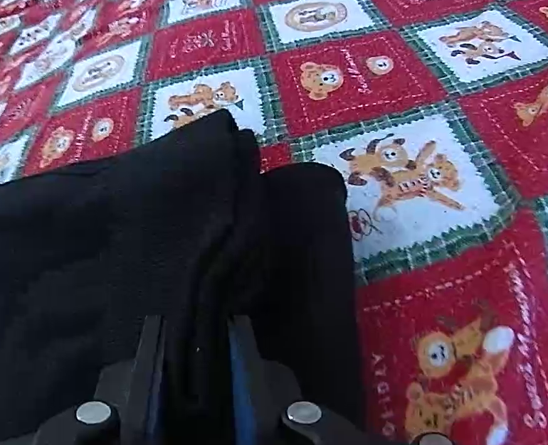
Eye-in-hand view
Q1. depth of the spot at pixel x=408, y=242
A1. 17.2 cm.

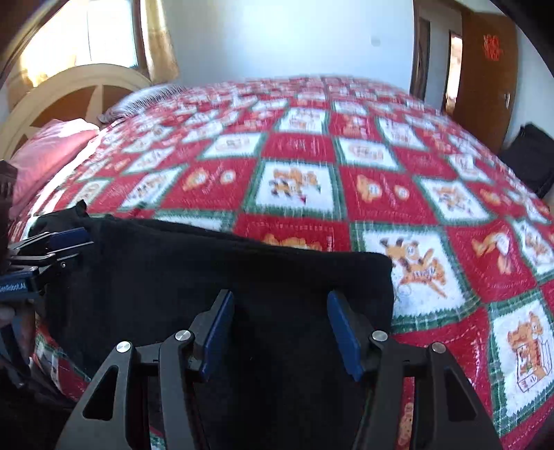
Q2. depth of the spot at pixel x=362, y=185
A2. 20.8 cm.

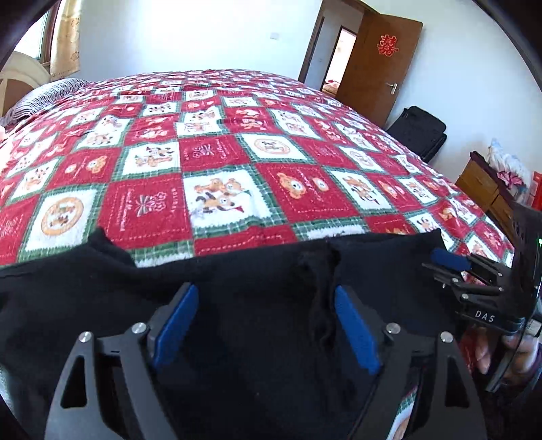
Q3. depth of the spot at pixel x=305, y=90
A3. 78.6 cm.

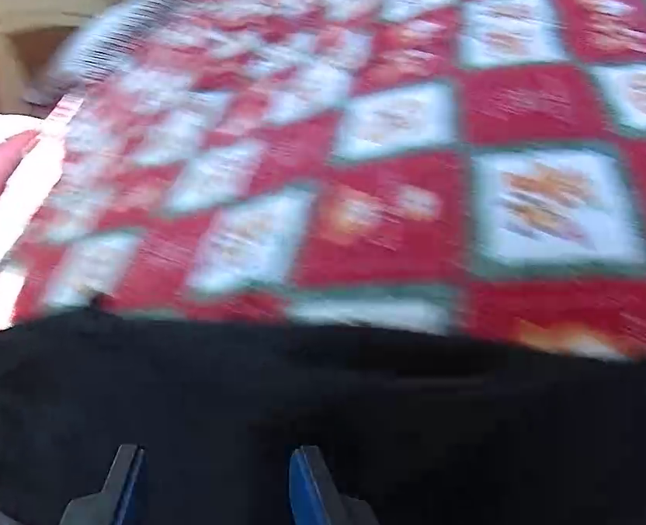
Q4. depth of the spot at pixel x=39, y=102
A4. 128.2 cm.

